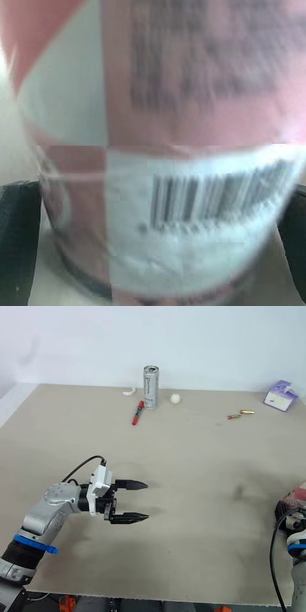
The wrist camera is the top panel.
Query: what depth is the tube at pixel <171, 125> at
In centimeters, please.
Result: approx. 5.3 cm
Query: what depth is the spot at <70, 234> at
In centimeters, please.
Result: approx. 7.0 cm
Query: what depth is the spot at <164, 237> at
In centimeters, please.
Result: approx. 6.0 cm
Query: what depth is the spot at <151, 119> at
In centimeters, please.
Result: approx. 5.3 cm
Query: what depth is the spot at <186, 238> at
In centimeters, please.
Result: approx. 6.1 cm
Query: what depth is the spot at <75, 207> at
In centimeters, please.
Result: approx. 6.2 cm
